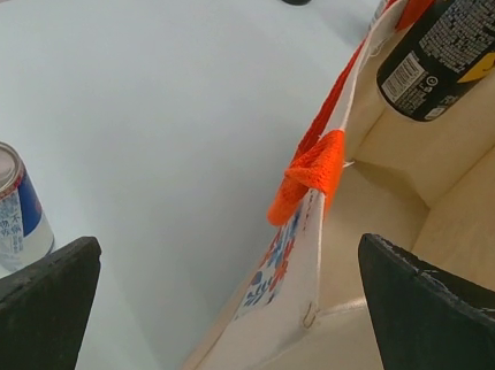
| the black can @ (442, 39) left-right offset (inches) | right by 5.1 |
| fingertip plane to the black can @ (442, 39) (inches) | 6.4 |
